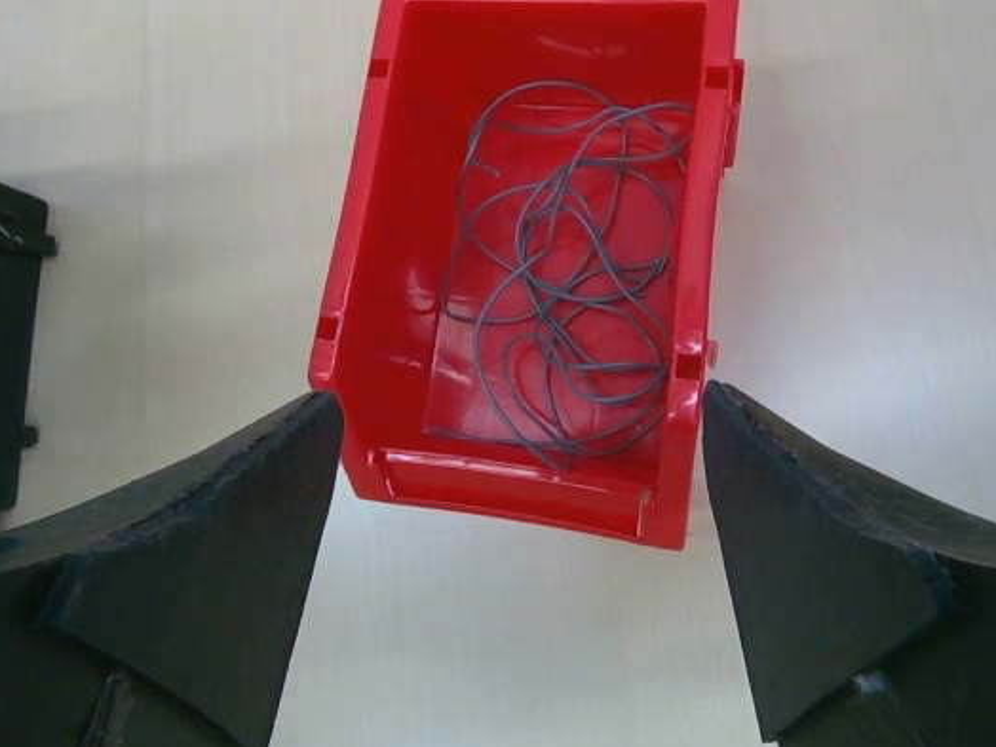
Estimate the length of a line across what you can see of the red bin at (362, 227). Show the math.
Physical span ≈ 11.8 cm
Opposite edges: (343, 206), (712, 266)
Apparent span = sqrt((712 - 343)^2 + (266 - 206)^2) = 374 px
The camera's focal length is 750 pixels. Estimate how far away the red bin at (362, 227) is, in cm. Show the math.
Depth = focal length * physical span / apparent span = 750 * 11.8 / 374 = 23.7 cm
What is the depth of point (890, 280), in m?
0.28
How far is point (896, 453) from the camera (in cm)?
26.7
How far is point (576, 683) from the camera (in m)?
0.27
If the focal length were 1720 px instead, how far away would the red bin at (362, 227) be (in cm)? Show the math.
Depth = focal length * physical span / apparent span = 1720 * 11.8 / 374 = 54.3 cm
